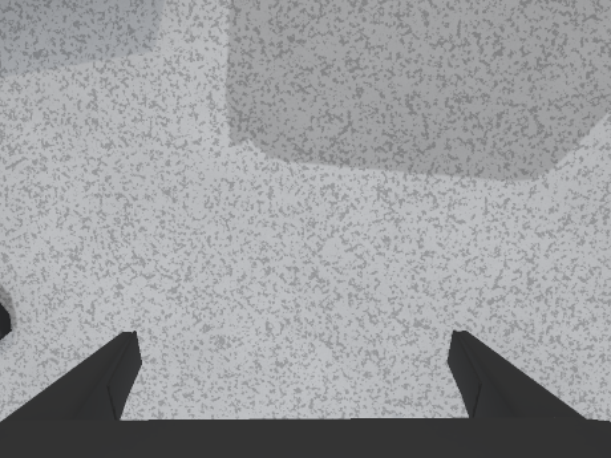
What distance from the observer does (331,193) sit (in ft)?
0.558

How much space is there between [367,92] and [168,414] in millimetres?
152

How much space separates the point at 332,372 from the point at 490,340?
6.2 cm

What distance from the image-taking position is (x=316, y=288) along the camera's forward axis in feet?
0.576

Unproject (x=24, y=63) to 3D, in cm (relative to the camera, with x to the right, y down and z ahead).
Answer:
(-10.8, -6.4, 17.2)

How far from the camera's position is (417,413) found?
17.9 cm

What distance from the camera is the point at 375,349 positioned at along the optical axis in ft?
0.581

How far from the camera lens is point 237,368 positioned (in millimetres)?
182

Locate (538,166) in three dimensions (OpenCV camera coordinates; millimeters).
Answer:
(84, -23, 164)

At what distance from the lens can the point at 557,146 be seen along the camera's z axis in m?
0.162

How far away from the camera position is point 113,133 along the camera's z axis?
0.173 meters

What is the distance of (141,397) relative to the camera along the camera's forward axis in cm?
18.7

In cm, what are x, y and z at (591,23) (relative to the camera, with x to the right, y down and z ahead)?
(9.9, -7.1, 15.6)

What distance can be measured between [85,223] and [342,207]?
102 mm

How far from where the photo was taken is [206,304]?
180mm

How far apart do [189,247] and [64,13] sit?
0.100 metres
